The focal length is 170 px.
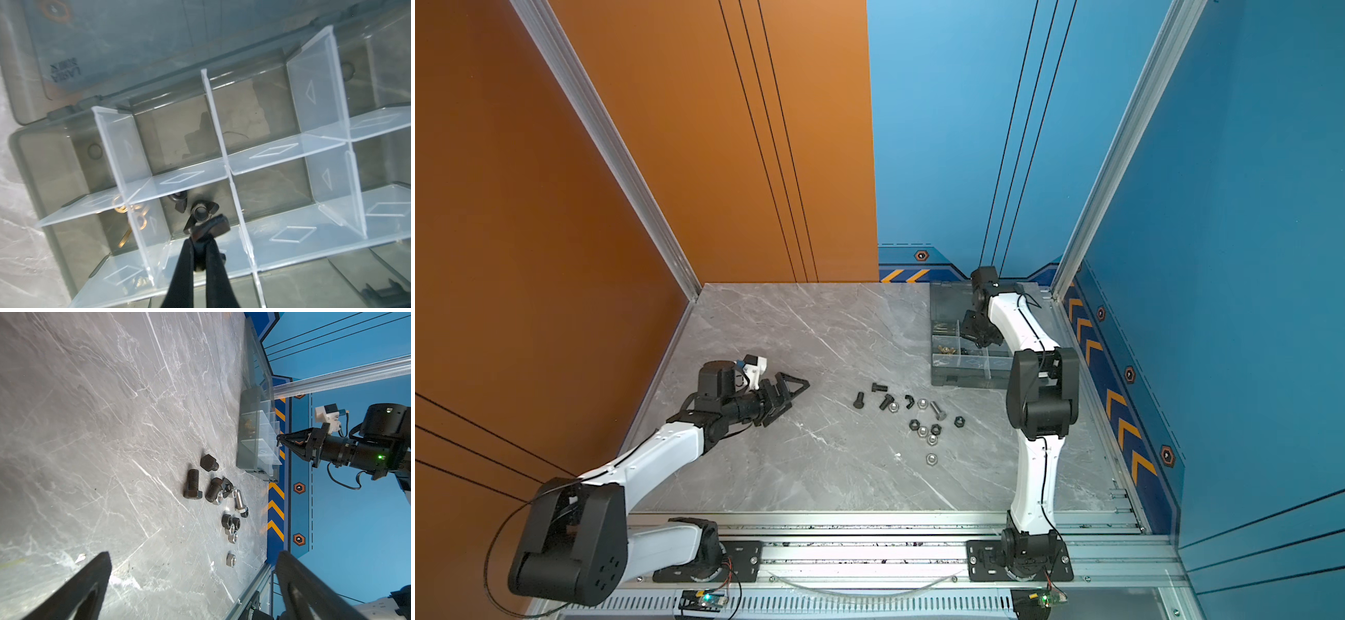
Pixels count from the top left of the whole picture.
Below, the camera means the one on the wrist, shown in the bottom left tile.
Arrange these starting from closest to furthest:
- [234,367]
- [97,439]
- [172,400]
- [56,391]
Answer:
[56,391]
[97,439]
[172,400]
[234,367]

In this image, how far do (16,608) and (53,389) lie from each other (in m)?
0.140

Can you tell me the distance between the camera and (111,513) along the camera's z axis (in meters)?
0.158

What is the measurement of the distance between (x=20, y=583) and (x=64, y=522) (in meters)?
0.039

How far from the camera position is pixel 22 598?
4.21 inches

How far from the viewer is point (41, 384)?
0.113 m

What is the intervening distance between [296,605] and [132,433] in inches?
7.01

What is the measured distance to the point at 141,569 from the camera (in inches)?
7.40

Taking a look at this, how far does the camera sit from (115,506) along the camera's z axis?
0.528ft

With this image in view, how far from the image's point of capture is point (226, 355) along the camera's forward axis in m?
0.373

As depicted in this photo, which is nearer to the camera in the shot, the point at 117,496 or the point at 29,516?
the point at 29,516

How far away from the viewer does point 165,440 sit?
0.218 metres

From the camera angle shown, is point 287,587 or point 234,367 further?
point 234,367

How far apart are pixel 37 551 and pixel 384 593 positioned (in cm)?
92.5

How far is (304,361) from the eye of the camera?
661 millimetres

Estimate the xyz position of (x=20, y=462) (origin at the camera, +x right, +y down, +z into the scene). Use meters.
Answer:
(-0.121, -0.002, 0.104)

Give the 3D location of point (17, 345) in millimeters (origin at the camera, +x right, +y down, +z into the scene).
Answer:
(-121, -73, 102)

